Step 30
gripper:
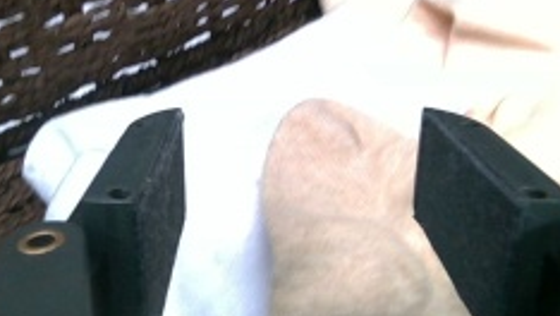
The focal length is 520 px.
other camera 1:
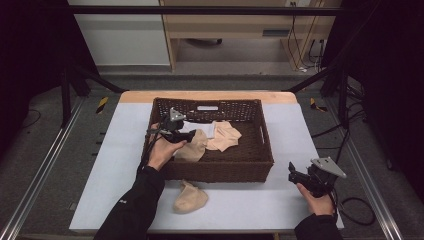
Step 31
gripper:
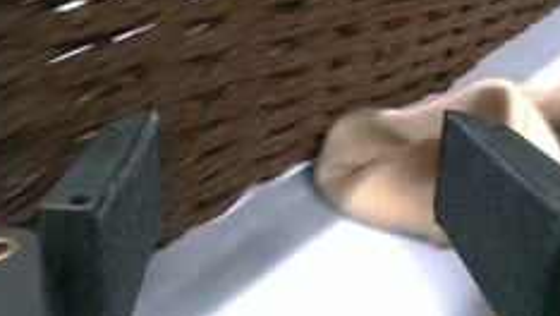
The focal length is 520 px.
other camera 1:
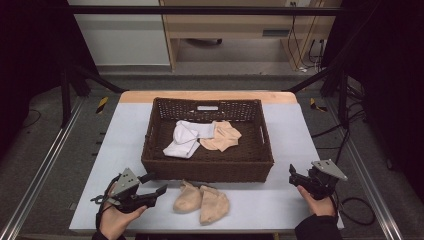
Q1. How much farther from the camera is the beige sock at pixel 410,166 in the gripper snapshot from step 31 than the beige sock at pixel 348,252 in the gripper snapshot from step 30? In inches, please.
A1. 2.1 inches

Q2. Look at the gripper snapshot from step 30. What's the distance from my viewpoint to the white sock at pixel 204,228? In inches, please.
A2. 5.9 inches

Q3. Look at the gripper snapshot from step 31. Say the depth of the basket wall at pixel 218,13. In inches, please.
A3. 4.8 inches

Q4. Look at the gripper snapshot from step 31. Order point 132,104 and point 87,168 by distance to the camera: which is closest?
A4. point 87,168

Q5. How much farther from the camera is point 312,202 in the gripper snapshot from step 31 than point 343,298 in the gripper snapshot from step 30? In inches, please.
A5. 2.6 inches

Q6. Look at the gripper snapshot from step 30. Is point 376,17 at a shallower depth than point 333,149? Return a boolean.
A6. false

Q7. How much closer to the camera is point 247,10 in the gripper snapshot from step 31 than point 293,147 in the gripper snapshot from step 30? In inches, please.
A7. 1.3 inches

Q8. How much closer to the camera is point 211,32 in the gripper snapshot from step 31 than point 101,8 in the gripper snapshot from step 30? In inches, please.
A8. 1.9 inches

